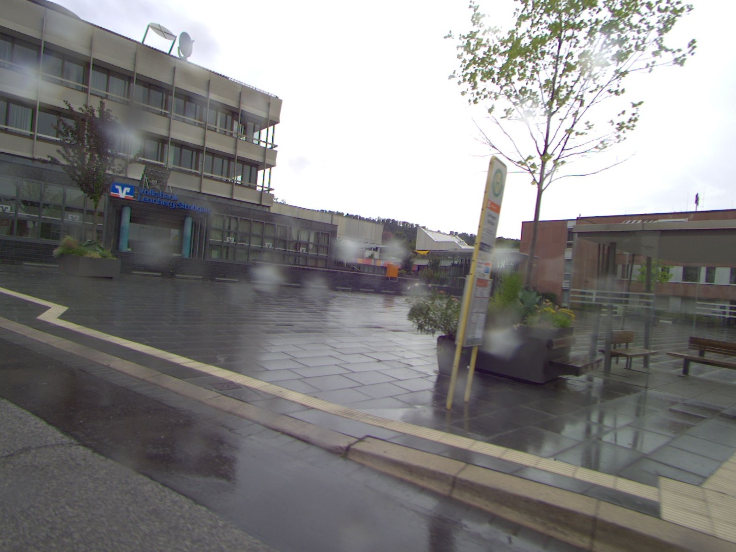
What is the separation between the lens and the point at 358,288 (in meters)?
30.5

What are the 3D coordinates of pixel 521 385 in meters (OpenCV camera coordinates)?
(2.45, 1.69, 7.16)

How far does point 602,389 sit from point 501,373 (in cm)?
170

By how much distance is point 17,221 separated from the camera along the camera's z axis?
24092mm

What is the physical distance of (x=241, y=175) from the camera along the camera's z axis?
37.5 meters

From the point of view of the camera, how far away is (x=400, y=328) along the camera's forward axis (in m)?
13.0

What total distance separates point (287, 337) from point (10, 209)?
875 inches

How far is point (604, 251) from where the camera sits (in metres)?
9.16

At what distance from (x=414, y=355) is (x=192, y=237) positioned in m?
25.9

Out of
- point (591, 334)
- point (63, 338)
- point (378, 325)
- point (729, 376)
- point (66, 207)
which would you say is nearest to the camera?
point (63, 338)

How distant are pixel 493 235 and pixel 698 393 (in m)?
5.41

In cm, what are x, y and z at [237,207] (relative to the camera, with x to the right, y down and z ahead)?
(-911, -462, 3200)

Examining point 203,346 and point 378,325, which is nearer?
point 203,346

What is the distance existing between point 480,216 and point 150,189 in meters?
29.6

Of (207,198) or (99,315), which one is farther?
(207,198)

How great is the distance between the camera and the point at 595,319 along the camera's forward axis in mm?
9465

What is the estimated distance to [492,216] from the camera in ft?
18.3

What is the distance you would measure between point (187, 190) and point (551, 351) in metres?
31.7

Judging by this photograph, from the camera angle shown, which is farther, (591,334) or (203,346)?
(591,334)

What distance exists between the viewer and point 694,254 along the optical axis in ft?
27.5

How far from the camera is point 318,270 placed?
31.1m

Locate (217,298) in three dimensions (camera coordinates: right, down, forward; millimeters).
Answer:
(-5170, 754, 15682)

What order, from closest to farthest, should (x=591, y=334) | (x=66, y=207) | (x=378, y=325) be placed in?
(x=591, y=334) < (x=378, y=325) < (x=66, y=207)
